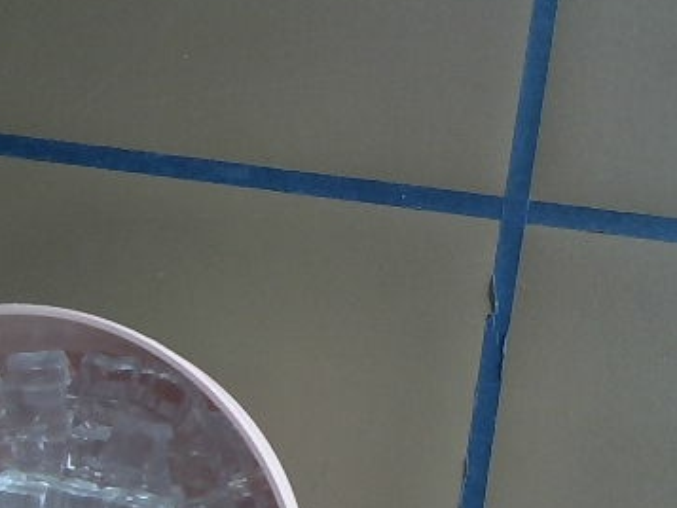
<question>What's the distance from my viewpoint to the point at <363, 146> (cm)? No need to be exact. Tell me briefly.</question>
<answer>From where the picture was taken, the point at <363, 146> is about 38 cm away.</answer>
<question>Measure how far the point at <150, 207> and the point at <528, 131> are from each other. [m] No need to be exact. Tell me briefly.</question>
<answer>The point at <150, 207> and the point at <528, 131> are 0.17 m apart.</answer>
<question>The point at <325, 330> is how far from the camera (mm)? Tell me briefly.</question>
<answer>The distance from the camera to the point at <325, 330> is 377 mm.</answer>
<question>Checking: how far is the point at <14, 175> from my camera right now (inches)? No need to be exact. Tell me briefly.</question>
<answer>Seen from the camera, the point at <14, 175> lies at a depth of 16 in.</answer>
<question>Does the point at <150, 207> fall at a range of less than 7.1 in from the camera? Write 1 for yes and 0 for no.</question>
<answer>0</answer>
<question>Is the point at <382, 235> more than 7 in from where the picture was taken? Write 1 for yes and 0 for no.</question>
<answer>1</answer>
